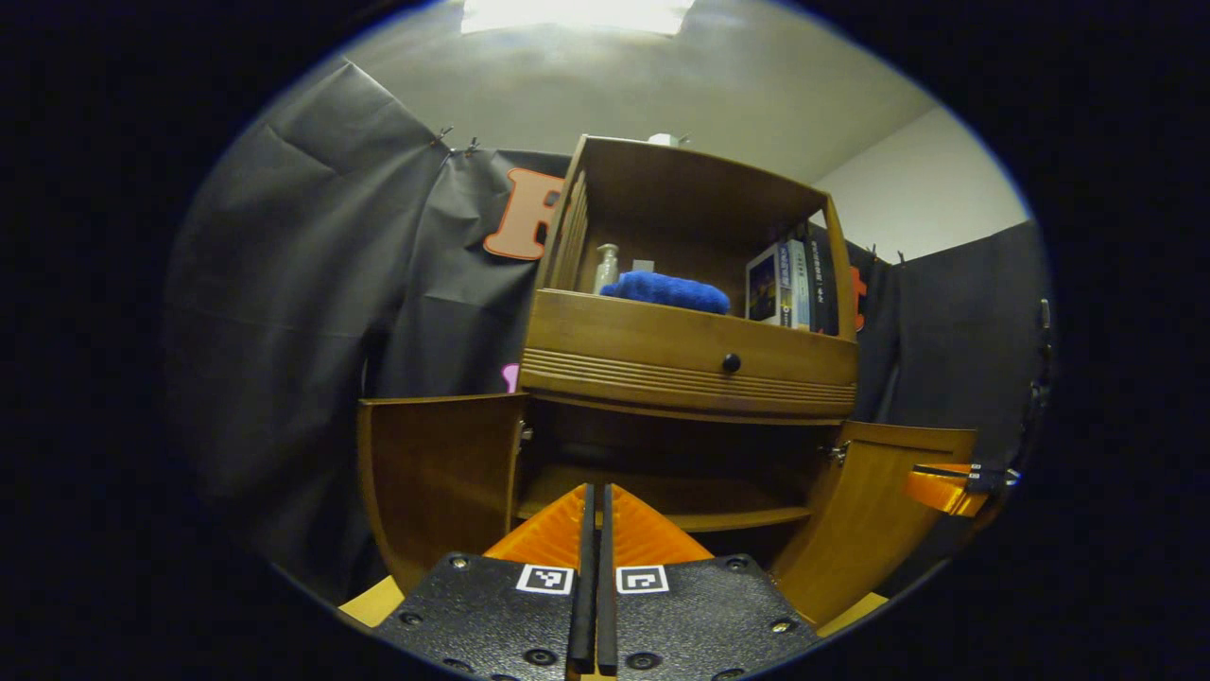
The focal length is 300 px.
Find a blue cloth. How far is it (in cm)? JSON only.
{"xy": [648, 287], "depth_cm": 42.6}
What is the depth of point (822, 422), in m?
0.38
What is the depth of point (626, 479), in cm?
61.0
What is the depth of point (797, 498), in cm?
43.7
